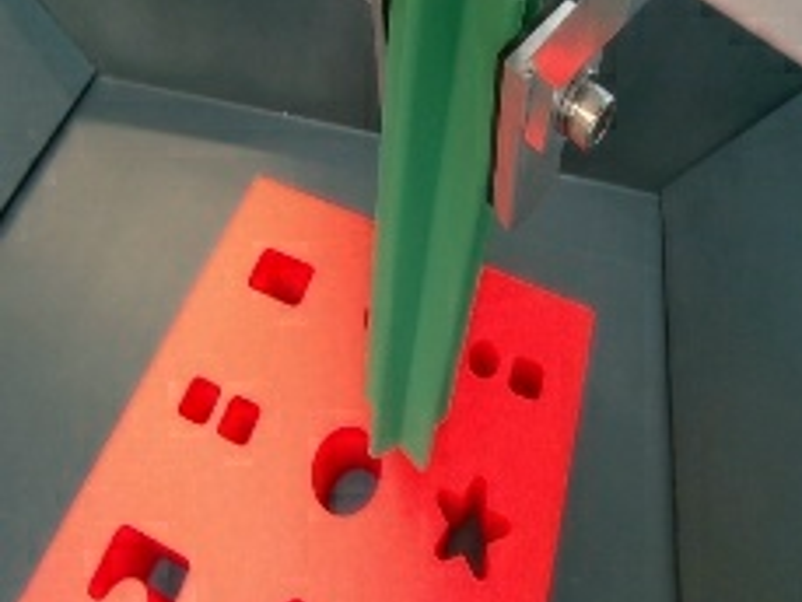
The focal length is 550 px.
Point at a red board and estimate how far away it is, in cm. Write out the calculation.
Location: (239, 526)
Edge pixels: (121, 421), (547, 591)
Span in pixels = sqrt((547 - 121)^2 + (591 - 421)^2) = 459 px
Actual span: about 22.9 cm
Depth = focal length * actual span / span in pixels = 550 * 22.9 / 459 = 27.4 cm
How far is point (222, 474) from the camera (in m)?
0.278
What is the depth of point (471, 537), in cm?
28.0
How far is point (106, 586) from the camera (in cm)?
26.3
